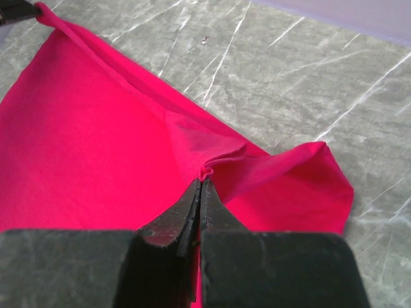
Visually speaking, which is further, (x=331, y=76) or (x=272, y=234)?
(x=331, y=76)

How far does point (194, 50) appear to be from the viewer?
42.3 cm

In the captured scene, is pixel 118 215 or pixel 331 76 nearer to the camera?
pixel 331 76

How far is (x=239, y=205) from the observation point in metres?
0.320

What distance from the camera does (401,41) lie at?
0.315 meters

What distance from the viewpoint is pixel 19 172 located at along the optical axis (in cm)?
48.3

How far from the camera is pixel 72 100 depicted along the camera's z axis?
0.485m

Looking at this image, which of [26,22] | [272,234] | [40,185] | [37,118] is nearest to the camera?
[272,234]

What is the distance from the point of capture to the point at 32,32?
0.594m

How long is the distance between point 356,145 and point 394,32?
0.504 ft

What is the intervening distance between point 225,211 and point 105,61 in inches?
18.41

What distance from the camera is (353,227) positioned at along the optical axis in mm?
283

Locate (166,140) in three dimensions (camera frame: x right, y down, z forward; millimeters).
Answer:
(-59, -20, 387)

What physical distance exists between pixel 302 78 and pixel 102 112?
330 mm

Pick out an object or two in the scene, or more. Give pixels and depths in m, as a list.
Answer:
- red t-shirt (95, 148): 0.435 m

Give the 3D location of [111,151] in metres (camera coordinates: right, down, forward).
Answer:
(-0.152, -0.005, 0.422)

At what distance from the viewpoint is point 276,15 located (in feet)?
1.271

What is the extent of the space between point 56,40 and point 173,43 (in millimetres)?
289
